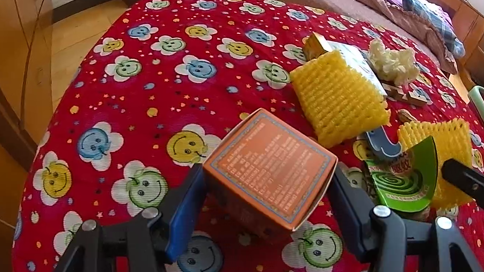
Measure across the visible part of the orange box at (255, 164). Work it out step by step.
True size ≈ 5.0 cm
Opposite edges: (222, 140), (315, 209)
Size in the image = √((315 − 222)² + (209 − 140)²) = 116 px
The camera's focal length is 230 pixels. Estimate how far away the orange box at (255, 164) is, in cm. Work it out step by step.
Depth = focal length × true size ÷ size in the image = 230 × 5.0 ÷ 116 = 9.9 cm
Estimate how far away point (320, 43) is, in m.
0.231
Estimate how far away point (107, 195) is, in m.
0.109
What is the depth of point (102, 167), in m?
0.120
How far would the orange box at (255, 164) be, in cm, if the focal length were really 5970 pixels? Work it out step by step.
Depth = focal length × true size ÷ size in the image = 5970 × 5.0 ÷ 116 = 257.3 cm
